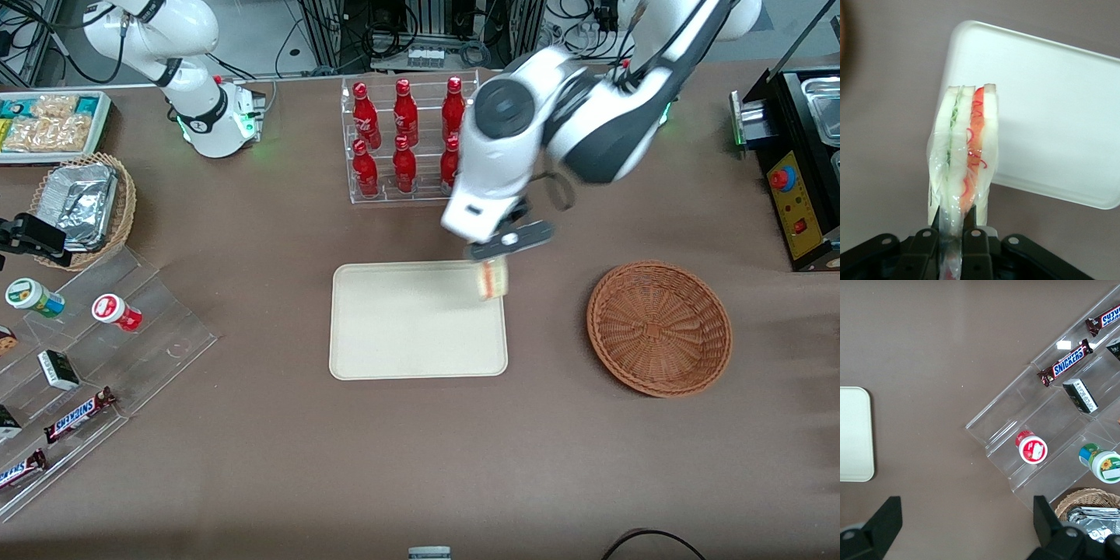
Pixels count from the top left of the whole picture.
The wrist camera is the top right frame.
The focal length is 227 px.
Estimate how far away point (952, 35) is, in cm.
38.4
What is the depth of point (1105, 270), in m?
0.481
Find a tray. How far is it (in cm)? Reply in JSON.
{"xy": [1067, 116], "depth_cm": 40.7}
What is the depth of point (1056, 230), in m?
0.464
